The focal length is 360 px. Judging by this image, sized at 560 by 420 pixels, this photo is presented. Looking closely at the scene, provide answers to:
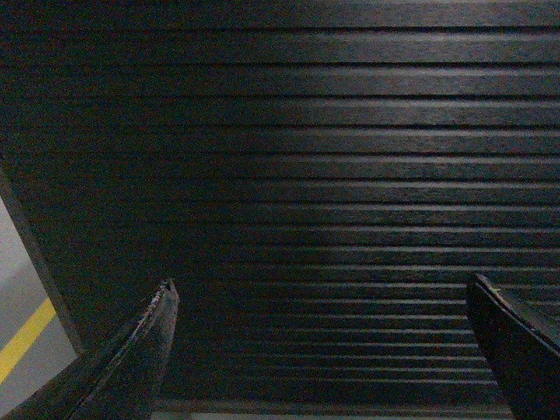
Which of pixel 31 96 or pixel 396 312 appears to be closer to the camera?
pixel 31 96

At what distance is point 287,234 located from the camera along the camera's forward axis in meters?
0.326

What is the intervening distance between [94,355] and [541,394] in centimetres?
9.2

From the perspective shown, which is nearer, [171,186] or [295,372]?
[171,186]

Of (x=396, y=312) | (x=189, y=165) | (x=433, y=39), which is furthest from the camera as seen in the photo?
(x=396, y=312)

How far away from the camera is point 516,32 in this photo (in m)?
0.241

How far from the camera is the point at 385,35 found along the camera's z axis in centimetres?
24.5

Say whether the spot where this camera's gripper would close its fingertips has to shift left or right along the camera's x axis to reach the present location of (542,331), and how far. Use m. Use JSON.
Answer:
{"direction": "right", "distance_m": 0.044}

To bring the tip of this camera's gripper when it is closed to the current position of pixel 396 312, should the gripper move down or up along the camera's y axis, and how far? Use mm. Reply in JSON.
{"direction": "down", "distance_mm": 78}

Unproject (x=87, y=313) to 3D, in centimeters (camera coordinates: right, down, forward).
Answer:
(-21.7, 10.3, 37.8)

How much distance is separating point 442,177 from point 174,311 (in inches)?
10.34

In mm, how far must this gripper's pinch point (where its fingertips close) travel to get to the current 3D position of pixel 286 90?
200

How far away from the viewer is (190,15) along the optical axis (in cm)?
23.9

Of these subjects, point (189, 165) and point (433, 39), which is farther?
point (189, 165)

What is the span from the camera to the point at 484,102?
26.3cm

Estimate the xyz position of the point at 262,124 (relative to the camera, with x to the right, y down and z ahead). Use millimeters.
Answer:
(-20, -73, 276)

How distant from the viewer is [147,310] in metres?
0.083

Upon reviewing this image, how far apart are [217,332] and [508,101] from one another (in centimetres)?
35.3

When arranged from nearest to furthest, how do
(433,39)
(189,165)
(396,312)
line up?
(433,39) → (189,165) → (396,312)

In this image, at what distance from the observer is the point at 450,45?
9.64 inches

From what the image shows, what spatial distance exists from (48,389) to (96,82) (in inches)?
10.22

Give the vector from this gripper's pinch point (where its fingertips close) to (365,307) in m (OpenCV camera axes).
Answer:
(0.072, 0.071, 0.270)

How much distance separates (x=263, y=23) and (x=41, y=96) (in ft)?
0.589

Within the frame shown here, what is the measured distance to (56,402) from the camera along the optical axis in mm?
61

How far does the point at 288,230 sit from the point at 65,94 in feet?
0.684

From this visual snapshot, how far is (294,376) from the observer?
16.78 inches

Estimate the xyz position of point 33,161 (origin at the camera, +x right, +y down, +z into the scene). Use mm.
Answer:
(-215, -48, 296)
